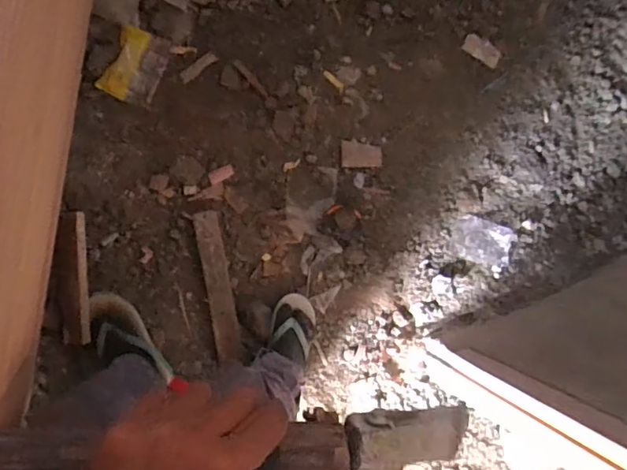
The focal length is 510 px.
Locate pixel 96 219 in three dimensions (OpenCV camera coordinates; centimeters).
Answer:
(-44.3, -3.1, 104.1)

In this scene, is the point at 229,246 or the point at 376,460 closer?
the point at 376,460

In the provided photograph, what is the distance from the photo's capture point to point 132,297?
1072mm

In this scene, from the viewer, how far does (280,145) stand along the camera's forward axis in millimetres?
1146

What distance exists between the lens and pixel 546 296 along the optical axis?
1.13 m

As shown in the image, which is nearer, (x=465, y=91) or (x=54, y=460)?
(x=54, y=460)

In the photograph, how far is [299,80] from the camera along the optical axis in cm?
113.1

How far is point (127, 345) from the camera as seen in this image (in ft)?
3.31

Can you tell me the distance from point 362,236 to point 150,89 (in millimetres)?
558

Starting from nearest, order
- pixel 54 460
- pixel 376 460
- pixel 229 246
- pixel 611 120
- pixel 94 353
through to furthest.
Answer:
pixel 54 460 → pixel 376 460 → pixel 94 353 → pixel 229 246 → pixel 611 120

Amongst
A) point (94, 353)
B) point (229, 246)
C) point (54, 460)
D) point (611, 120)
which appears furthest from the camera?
point (611, 120)

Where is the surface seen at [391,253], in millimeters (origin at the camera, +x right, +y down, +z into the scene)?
(177, 42, 1162)

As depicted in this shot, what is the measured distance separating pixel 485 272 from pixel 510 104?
1.327ft

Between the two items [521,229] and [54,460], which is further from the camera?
[521,229]

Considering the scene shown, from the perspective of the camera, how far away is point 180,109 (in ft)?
3.61

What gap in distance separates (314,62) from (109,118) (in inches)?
17.88

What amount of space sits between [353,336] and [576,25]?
920mm

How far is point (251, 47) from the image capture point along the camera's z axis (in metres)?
1.11

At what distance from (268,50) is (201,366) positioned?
70.0 cm

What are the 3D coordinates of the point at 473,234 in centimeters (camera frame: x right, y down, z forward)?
(36.6, -0.1, 116.3)

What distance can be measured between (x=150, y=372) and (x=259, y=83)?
64.4cm

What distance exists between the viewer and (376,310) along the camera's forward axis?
115.7 centimetres

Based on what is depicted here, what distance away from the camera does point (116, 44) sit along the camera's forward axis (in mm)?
1036
